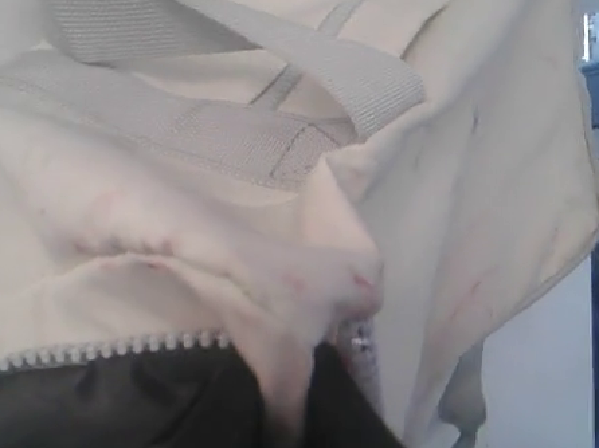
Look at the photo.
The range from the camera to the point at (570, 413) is 71.5 cm.
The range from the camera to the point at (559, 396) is 69.4 cm.
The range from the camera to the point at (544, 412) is 66.1 cm.
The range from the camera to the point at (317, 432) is 8.7 cm.
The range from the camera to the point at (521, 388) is 62.1 cm.
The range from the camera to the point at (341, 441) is 8.3 cm.
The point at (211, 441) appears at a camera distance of 8.2 cm.
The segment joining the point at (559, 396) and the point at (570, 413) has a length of 3.6 cm.
